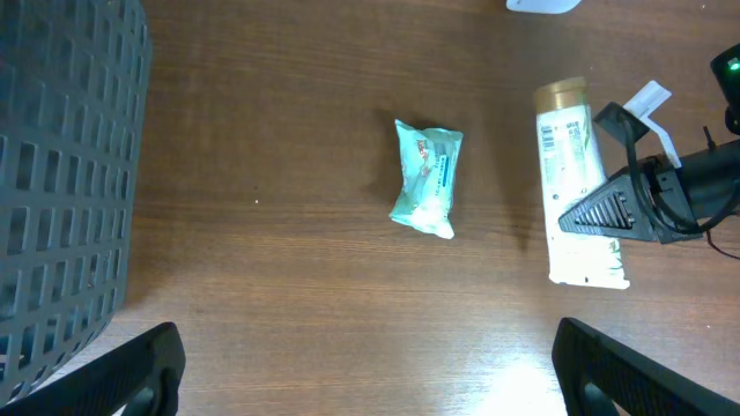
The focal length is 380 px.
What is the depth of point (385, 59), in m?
0.441
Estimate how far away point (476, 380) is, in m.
0.439
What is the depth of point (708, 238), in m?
0.485
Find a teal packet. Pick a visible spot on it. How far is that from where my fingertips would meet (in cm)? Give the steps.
Where the fingertips would meet: at (368, 341), depth ≈ 9.5 cm
Teal packet: at (430, 146), depth ≈ 40.0 cm
Forward = object depth − fingertip depth = 40.0 − 9.5 = 30.5 cm
Right of the fingertips ≈ 6.3 cm
Down from the fingertips ≈ -10.1 cm
Distance = √(forward² + right² + down²) = √(30.5² + 6.3² + (-10.1)²) = 32.7 cm
